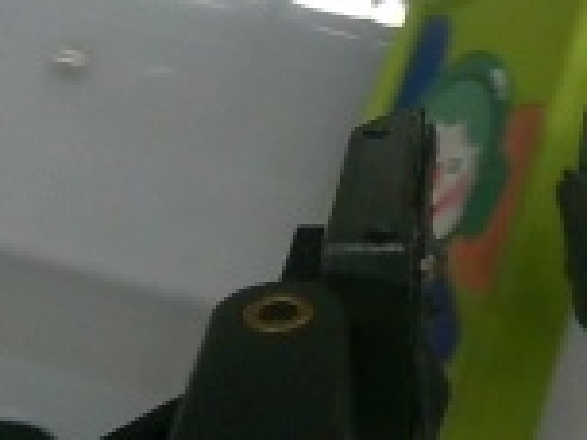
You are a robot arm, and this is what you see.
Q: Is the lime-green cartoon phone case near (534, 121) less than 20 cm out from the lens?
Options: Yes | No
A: Yes
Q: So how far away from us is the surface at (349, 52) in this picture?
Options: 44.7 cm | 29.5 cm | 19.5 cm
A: 19.5 cm
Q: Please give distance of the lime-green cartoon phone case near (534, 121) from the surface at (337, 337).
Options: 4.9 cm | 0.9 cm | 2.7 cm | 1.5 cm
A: 4.9 cm
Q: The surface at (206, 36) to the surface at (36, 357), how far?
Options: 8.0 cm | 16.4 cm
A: 8.0 cm
